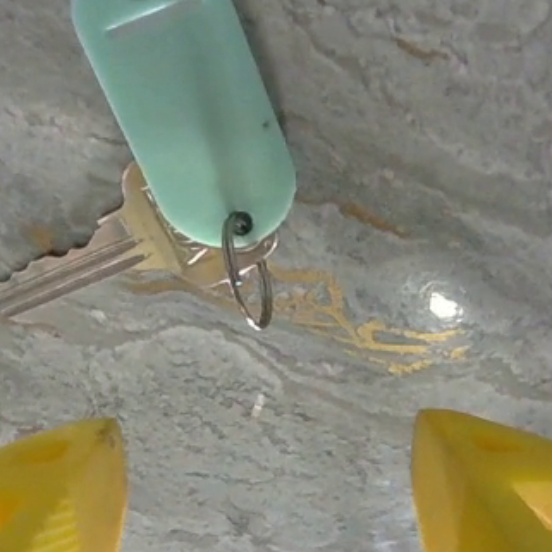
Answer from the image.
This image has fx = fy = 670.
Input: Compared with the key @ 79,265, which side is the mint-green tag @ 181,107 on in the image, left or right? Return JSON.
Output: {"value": "right"}
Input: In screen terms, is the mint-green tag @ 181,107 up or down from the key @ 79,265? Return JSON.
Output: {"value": "up"}
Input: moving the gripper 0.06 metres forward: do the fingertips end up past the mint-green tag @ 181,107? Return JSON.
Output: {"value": true}
